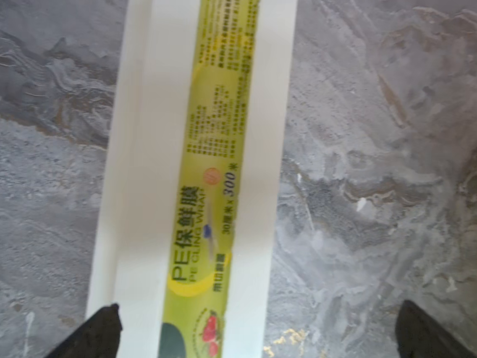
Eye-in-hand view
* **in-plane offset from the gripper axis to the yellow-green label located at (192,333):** left by 30 millimetres, down by 41 millimetres
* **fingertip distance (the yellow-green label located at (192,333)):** 55 millimetres
